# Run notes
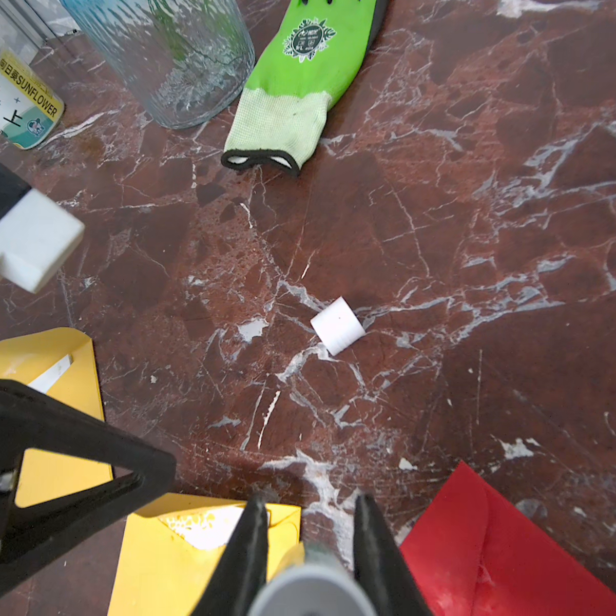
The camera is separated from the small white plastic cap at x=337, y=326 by 7.3 inches.
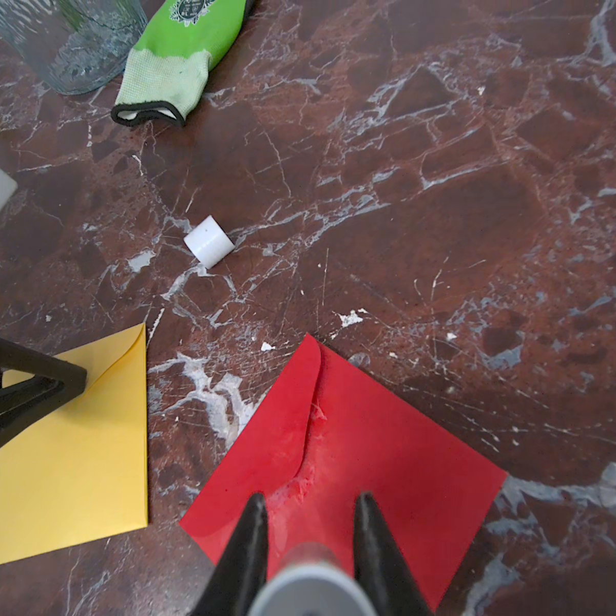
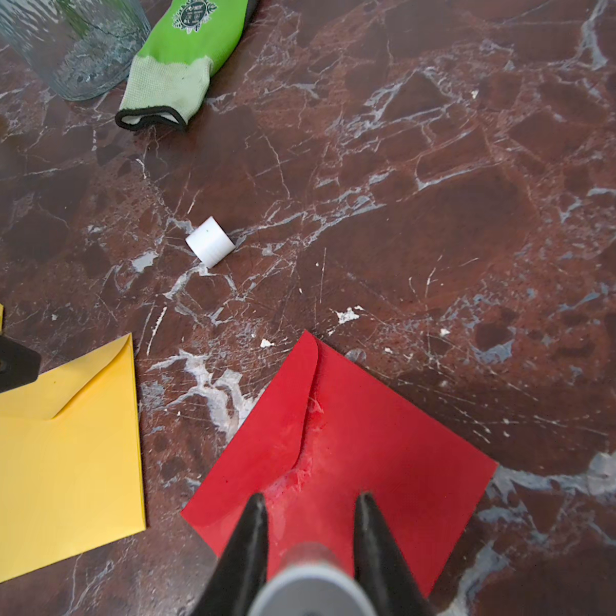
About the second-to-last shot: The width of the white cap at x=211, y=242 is 0.9 inches.
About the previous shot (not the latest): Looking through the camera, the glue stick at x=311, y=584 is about 2.6 inches away.
